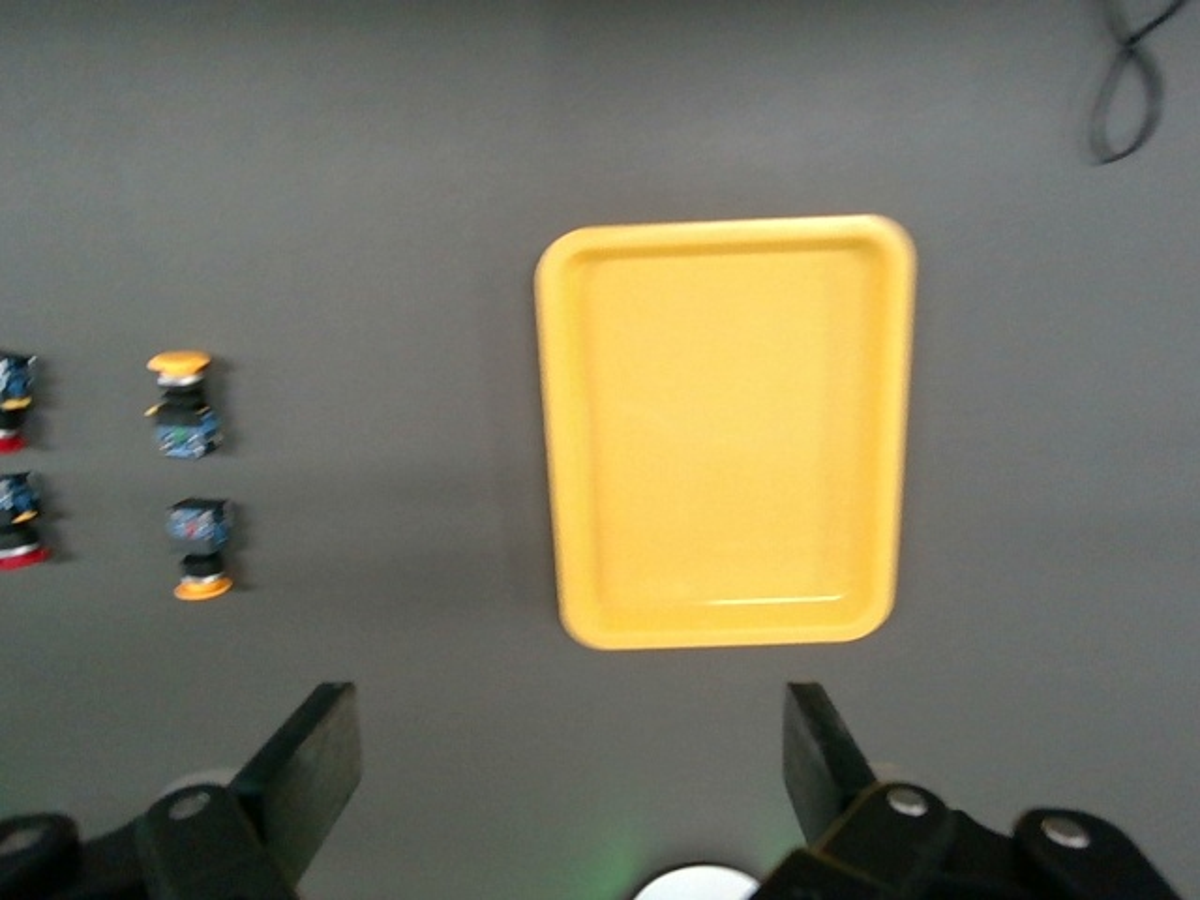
The yellow tray @ (x=726, y=357) has a width of 26.9 cm.
Relative to the camera, the yellow tray @ (x=726, y=357) sits at a depth of 55.9 cm.
